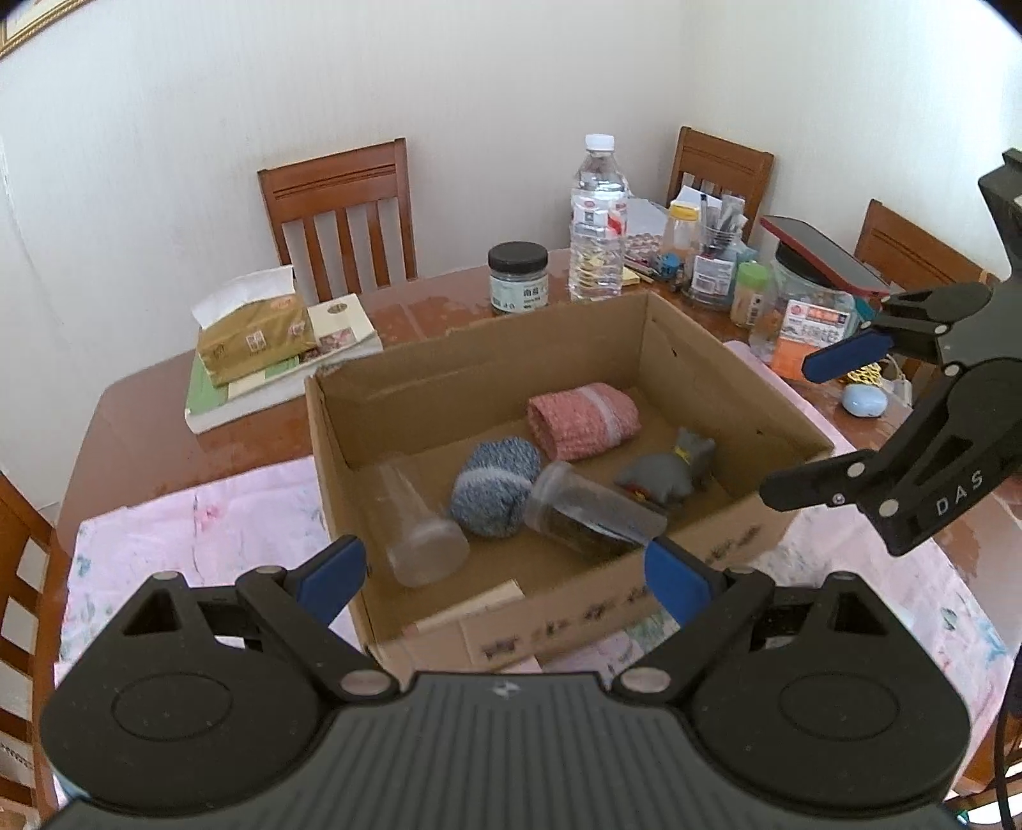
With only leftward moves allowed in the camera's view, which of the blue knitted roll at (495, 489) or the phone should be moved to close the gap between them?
The phone
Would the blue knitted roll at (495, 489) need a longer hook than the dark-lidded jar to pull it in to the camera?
No
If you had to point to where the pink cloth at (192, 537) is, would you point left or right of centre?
Left
